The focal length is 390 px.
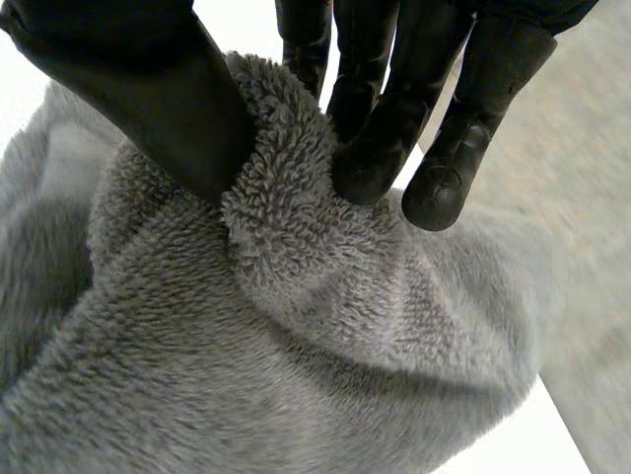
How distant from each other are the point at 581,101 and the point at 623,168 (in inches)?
5.40

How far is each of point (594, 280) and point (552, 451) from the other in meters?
0.249

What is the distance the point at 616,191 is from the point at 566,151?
0.099m

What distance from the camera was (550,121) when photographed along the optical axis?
0.654 metres

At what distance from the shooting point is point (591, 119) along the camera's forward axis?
61.0cm

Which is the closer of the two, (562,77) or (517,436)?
(517,436)

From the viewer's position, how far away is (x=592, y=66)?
0.629 metres

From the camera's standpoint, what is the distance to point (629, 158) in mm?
562

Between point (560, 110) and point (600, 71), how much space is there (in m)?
0.076

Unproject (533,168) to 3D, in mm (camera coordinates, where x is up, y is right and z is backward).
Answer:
(111, 376, -654)

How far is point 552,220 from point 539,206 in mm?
31

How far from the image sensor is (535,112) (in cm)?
67.6

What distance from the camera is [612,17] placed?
2.058ft

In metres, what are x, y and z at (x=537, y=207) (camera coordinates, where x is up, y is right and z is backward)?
(0.043, 0.371, -0.635)

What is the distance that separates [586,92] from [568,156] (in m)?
0.111

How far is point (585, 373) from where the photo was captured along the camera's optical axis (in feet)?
1.764

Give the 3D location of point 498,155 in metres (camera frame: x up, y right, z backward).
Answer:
(0.143, 0.340, -0.705)

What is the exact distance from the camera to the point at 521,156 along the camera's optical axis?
2.212 ft

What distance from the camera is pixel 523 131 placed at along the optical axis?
0.684 m
